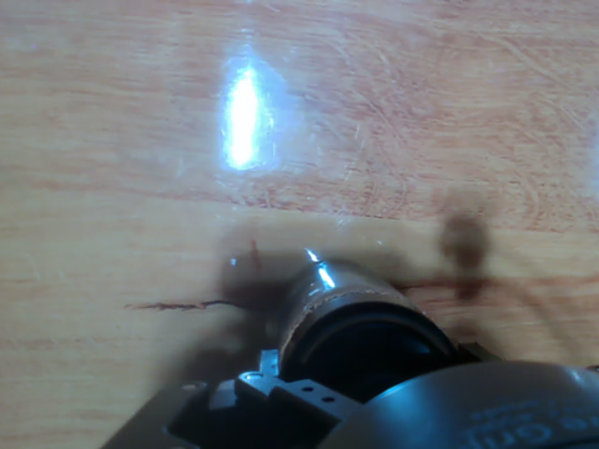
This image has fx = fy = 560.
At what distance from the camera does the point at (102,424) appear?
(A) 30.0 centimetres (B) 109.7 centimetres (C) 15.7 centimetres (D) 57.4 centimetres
(A) 30.0 centimetres
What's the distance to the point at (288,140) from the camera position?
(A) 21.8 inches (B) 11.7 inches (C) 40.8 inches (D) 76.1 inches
(B) 11.7 inches
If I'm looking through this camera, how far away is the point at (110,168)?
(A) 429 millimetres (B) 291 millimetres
(B) 291 millimetres
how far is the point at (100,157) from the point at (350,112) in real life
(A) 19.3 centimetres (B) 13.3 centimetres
(B) 13.3 centimetres
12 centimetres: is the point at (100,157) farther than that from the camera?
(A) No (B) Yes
(B) Yes
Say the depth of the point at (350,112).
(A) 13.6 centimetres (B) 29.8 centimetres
(B) 29.8 centimetres
